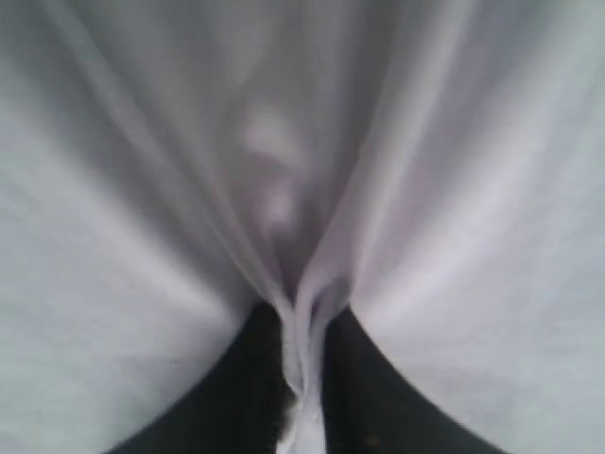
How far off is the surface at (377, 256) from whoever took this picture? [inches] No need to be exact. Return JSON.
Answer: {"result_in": 4}
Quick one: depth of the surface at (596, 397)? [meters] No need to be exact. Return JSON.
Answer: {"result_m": 0.12}
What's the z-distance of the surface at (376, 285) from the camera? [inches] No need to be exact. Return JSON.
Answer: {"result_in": 5}
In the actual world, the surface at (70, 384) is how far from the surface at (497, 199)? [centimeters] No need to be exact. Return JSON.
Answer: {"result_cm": 12}
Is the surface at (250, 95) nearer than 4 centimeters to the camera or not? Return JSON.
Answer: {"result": false}
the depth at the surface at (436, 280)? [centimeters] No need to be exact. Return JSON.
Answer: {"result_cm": 11}
